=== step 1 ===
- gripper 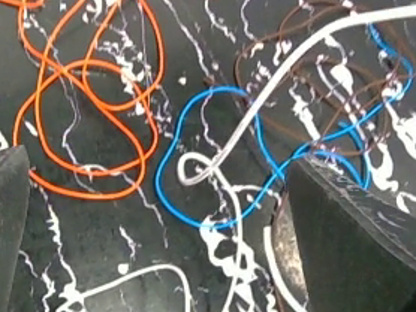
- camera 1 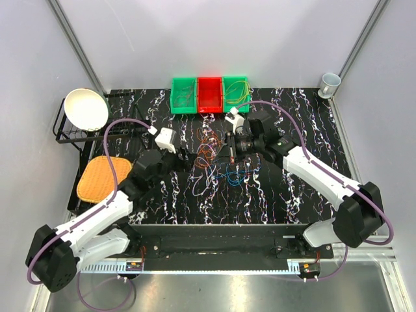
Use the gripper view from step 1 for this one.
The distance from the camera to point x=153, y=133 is thirty-six centimetres.
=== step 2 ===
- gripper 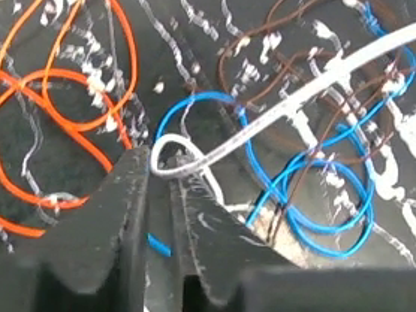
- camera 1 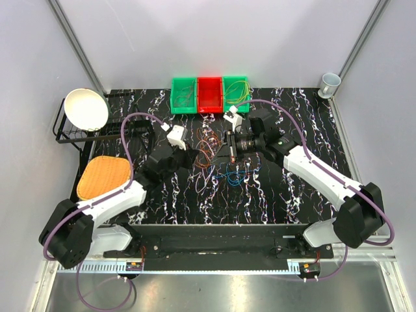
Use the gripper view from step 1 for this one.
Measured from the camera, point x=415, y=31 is forty-six centimetres away.
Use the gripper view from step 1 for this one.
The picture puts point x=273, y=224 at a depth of thirty-six centimetres.
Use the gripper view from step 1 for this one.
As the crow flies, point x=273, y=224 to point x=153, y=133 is nine centimetres.
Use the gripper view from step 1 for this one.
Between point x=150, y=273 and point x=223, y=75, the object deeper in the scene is point x=223, y=75.
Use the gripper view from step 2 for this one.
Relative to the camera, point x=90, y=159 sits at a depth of thirty centimetres.
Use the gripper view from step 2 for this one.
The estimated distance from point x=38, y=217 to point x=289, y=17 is twenty centimetres.
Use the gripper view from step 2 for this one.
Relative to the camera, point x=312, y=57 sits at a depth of thirty-seven centimetres.
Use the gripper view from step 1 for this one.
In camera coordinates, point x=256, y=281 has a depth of thirty-five centimetres.
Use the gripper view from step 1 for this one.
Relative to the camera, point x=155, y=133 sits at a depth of thirty-six centimetres.
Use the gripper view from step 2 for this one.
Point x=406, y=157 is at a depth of thirty-seven centimetres.
